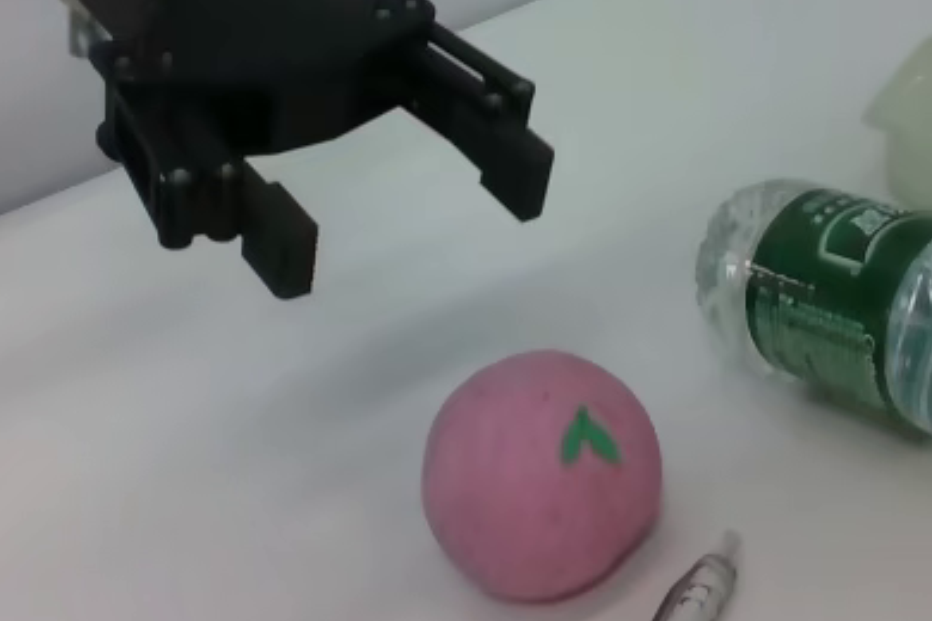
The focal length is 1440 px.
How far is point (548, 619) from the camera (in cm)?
40.1
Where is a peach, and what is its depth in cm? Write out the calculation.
Position in the image: (541, 474)
Opposite edges: (453, 561), (627, 388)
Size in pixels = sqrt((627 - 453)^2 + (561 - 388)^2) = 245 px
Actual size ≈ 6.8 cm
Distance = focal length * actual size / size in pixels = 1440 * 6.8 / 245 = 40.0 cm
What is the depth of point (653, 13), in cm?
83.5
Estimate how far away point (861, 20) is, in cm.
73.7
